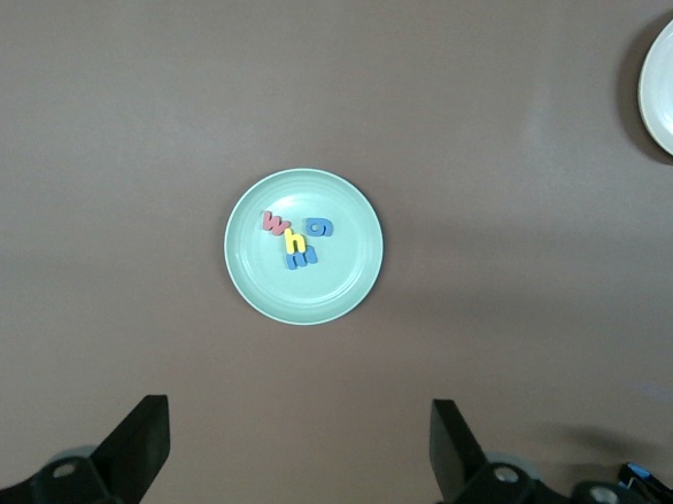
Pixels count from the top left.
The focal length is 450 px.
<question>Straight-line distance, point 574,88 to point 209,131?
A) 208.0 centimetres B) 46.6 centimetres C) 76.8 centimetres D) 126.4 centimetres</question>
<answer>B</answer>
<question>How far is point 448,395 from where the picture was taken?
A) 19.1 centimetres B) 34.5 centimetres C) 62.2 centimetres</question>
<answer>C</answer>
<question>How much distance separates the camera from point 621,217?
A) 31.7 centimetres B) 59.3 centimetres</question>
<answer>B</answer>
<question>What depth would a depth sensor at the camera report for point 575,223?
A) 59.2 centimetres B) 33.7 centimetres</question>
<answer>A</answer>
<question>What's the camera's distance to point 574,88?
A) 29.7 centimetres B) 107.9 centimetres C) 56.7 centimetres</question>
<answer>C</answer>
